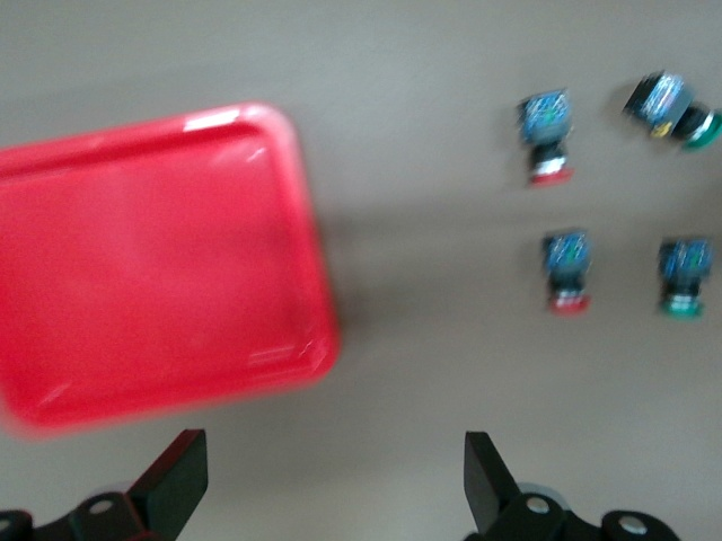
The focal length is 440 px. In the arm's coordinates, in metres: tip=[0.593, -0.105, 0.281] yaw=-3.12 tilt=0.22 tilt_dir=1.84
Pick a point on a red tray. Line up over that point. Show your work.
Red tray: at (148, 271)
Going straight down, the gripper lands at: (337, 254)
Error right in the picture ≈ -0.182 m
Error up in the picture ≈ -0.008 m
Picture right, in the arm's axes = (cos(yaw), sin(yaw)) = (cos(-3.12), sin(-3.12)) = (-1.000, -0.022)
Picture up, in the arm's axes = (-sin(yaw), cos(yaw)) = (0.022, -1.000)
Move = error right × picture right + error up × picture up = -0.182 × (-1.000, -0.022) + (-0.008) × (0.022, -1.000) = (0.182, 0.012) m
Target = tip + move = (0.593, -0.105) + (0.182, 0.012) = (0.775, -0.093) m
Distance to move = √(0.182² + 0.012²) = 0.182 m
Lined up before the move (within 0.02 m)? 0.182 ≥ 0.02, so no
